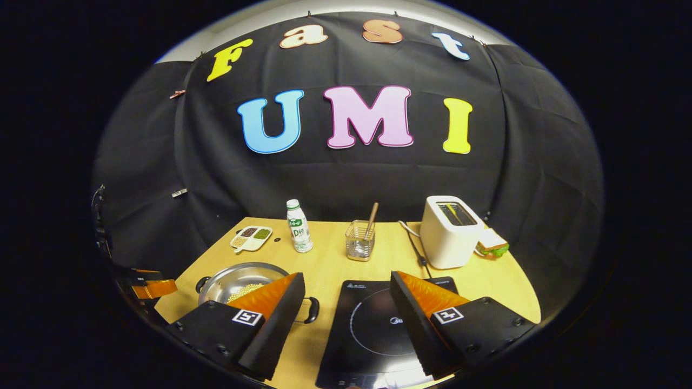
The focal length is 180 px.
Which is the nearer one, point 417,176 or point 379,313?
point 379,313

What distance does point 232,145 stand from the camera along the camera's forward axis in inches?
27.67

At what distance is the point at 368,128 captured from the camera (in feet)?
2.304

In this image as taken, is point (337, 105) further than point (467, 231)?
Yes

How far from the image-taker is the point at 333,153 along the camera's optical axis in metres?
0.759

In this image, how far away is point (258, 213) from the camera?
0.865 metres

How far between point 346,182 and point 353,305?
0.614m

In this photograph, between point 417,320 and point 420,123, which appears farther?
point 420,123

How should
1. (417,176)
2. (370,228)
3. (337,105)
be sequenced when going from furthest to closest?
(417,176) > (337,105) > (370,228)

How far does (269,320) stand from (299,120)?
80.8 cm

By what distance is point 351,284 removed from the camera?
0.374 m

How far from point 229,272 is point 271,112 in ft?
2.433

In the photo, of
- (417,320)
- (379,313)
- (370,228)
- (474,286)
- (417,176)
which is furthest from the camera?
(417,176)

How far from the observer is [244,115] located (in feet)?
2.080

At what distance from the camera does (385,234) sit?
650mm

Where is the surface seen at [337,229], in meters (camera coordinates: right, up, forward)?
(-0.041, -0.146, 0.711)

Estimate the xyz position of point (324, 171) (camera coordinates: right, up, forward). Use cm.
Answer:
(-10.4, 14.5, 79.7)

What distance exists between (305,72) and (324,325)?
1.051 metres

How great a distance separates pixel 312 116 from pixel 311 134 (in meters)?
0.096

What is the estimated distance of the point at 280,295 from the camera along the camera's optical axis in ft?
0.322

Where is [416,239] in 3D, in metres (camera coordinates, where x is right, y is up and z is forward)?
(0.258, -0.169, 0.591)

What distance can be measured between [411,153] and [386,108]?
0.259 meters

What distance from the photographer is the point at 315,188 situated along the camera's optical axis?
83.4cm
